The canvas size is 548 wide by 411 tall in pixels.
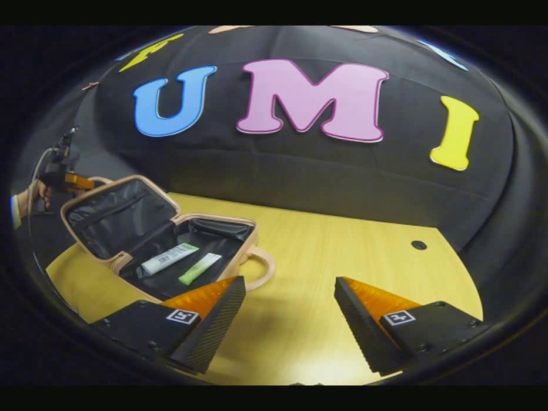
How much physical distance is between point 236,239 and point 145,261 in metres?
0.231

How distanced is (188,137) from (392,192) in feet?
2.101

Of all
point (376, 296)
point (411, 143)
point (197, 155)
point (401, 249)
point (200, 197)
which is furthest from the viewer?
point (200, 197)

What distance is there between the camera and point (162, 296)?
27.5cm

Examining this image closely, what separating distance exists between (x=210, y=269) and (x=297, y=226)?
0.282 m

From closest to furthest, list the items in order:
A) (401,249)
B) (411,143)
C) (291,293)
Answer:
(291,293), (411,143), (401,249)

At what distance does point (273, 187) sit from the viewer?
55.6 centimetres

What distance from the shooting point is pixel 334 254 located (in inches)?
16.89

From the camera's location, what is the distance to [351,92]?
13.54 inches

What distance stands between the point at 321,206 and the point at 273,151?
0.779ft

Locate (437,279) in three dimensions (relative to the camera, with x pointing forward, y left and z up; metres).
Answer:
(0.311, -0.421, -0.218)

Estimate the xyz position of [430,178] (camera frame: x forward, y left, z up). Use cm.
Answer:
(41.0, -46.0, 9.7)

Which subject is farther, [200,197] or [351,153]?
[200,197]

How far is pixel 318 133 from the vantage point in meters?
0.421

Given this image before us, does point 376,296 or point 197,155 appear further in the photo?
point 197,155

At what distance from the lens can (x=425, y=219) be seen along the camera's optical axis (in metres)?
0.496

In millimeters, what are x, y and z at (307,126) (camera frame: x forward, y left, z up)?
(416, -78, 218)

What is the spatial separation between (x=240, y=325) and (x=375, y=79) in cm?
65.8

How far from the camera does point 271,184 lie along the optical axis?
54.9 centimetres

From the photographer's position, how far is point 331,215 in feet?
1.946

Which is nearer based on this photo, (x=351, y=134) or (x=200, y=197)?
(x=351, y=134)

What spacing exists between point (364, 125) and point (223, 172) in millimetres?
427

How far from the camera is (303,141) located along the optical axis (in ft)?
1.457
